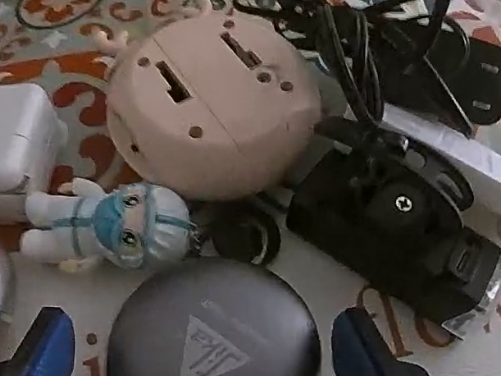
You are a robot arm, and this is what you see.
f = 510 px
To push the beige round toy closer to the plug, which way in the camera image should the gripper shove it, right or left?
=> right
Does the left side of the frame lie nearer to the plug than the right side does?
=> no
